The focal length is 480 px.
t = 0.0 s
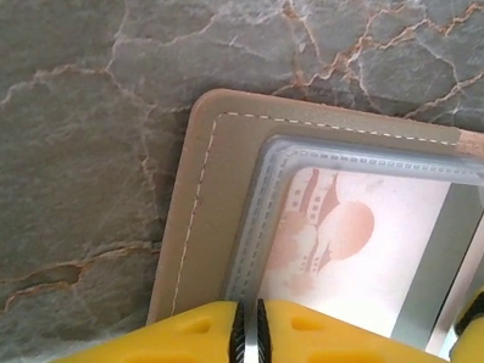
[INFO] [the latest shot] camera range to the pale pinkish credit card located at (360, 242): 9.8 cm
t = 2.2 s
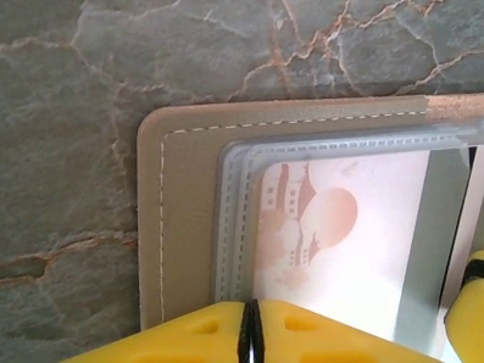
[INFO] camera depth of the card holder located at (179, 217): 8.6 cm
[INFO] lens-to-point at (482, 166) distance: 10.7 cm
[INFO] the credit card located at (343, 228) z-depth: 9.8 cm
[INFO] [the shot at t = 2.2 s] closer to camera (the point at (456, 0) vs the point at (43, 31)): The point at (43, 31)
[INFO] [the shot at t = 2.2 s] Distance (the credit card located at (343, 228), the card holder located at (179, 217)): 3.4 cm
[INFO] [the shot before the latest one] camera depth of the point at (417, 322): 11.6 cm
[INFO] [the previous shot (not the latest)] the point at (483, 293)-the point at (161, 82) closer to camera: The point at (161, 82)
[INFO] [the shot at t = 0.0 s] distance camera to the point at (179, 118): 8.1 cm
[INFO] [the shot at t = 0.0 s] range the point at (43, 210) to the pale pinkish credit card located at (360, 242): 6.0 cm
